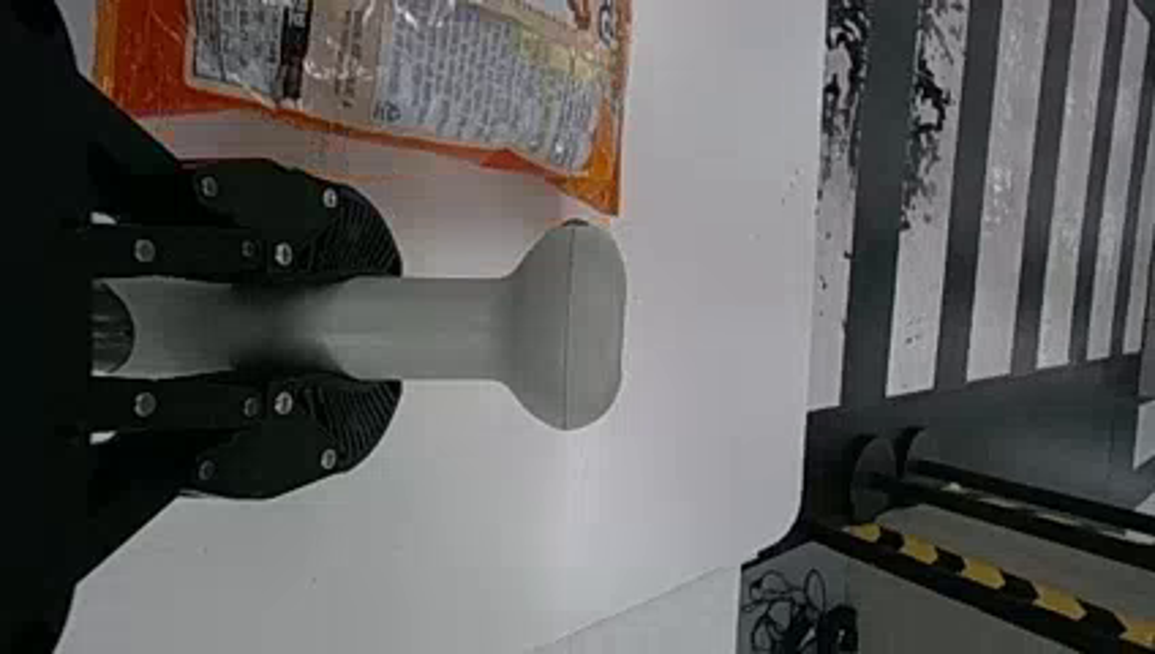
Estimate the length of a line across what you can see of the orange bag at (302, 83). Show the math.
Real size ≈ 21.9 cm
Edges: (97, 69), (622, 107)
Size in the image = √((622 - 97)² + (107 - 69)²) = 526 px
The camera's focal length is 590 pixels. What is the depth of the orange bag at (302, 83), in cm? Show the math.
Depth = focal length · real size / size in the image = 590 · 21.9 / 526 = 24.6 cm
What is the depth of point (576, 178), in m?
0.310
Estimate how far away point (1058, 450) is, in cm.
360.1
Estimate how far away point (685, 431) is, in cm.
43.5
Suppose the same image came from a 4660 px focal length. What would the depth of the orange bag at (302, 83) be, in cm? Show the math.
Depth = focal length · real size / size in the image = 4660 · 21.9 / 526 = 194.0 cm
